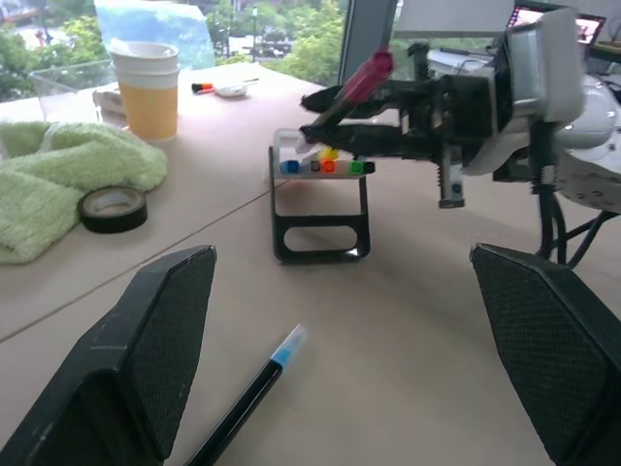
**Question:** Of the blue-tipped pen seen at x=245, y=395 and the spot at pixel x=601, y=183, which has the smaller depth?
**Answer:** The blue-tipped pen seen at x=245, y=395.

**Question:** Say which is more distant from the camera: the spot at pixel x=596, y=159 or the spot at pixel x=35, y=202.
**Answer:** The spot at pixel x=35, y=202.

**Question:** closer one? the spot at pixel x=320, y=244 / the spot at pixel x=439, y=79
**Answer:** The spot at pixel x=439, y=79.

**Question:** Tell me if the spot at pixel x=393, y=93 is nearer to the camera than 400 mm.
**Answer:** Yep.

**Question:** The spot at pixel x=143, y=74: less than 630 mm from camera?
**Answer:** Yep.

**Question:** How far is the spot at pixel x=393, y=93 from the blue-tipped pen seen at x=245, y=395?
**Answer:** 201 mm.

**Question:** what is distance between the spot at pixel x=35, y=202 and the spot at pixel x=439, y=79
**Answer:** 287 mm.

